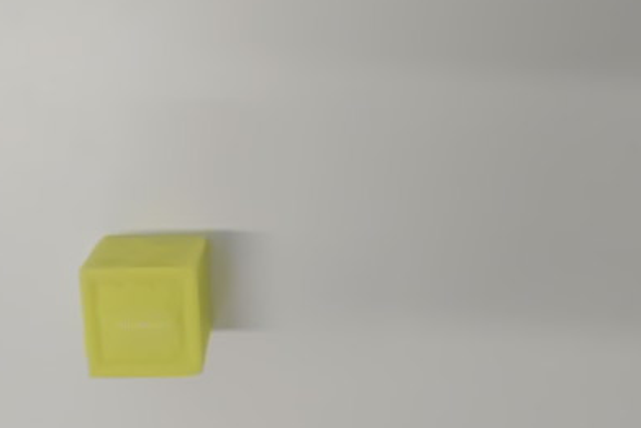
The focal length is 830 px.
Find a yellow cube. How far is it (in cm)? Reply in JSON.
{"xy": [143, 282], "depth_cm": 37.7}
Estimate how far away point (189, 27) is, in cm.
39.9
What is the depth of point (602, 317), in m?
0.435
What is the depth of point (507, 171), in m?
0.415
